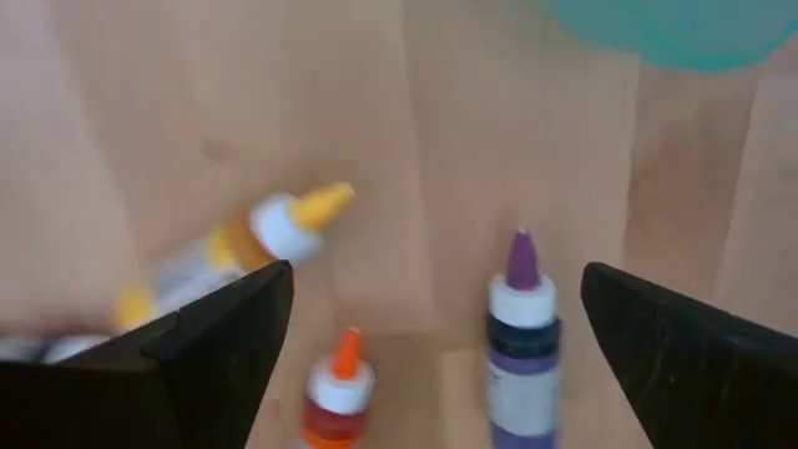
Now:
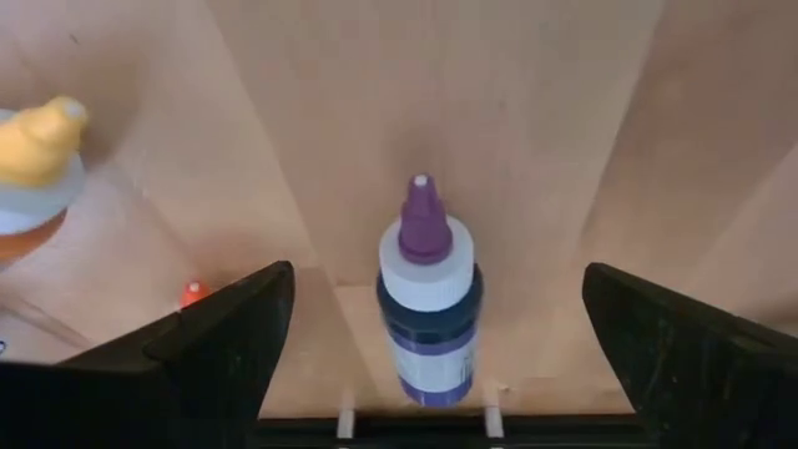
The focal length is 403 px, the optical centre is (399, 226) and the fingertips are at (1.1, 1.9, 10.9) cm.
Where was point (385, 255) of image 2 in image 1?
[495, 285]
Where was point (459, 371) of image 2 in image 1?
[544, 408]
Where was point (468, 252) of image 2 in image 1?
[551, 290]
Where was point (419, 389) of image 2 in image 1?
[508, 432]
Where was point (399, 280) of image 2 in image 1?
[505, 297]
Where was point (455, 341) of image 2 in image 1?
[543, 361]
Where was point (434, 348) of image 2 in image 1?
[526, 366]
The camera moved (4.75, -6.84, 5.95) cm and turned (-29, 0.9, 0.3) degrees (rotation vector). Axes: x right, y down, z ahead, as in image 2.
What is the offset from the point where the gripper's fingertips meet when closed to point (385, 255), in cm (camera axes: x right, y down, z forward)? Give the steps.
In image 1: (495, 285)
Lens distortion: small
Without the rotation = (495, 285) rotated by (29, -0.9, -0.3) degrees = (493, 74)
Shift in y = 74 - 255 = -181 px
Pixels from centre = 74 - 226 = -152 px
Depth = (focal length * move down - pixels from centre * move ahead) / shift = (403 * (-6.84) - (-152) * 5.95) / (-181) = (-2756.52 - (-904.4)) / (-181) = -1852.12 / (-181) = 10.2 cm
Right of the camera = (x - centre x) * depth / focal length = (385 - 399) * 10.2 / 403 = -0.4 cm
Down from the camera = (y - centre y) * depth / focal length = (255 - 226) * 10.2 / 403 = 0.7 cm
Offset = (right, down, depth) - fingertips = (-0.4, 0.7, 10.2) - (1.1, 1.9, 10.9) = (-1.5, -1.2, -0.7) cm
Would closing now pinch that exact spot? maybe
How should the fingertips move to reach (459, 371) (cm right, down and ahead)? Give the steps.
In image 1: (544, 408)
Lens distortion: small
Without the rotation = (544, 408) rotated by (29, -0.9, -0.3) degrees = (525, 192)
Shift in y = 192 - 371 = -179 px
Pixels from centre = 192 - 226 = -34 px
Depth = (focal length * move down - pixels from centre * move ahead) / shift = (403 * (-6.84) - (-34) * 5.95) / (-179) = (-2756.52 - (-202.3)) / (-179) = -2554.22 / (-179) = 14.3 cm
Right of the camera = (x - centre x) * depth / focal length = (459 - 399) * 14.3 / 403 = 2.1 cm
Down from the camera = (y - centre y) * depth / focal length = (371 - 226) * 14.3 / 403 = 5.1 cm
Offset = (right, down, depth) - fingertips = (2.1, 5.1, 14.3) - (1.1, 1.9, 10.9) = (1.0, 3.2, 3.4) cm
Would closing now pinch that exact spot? no
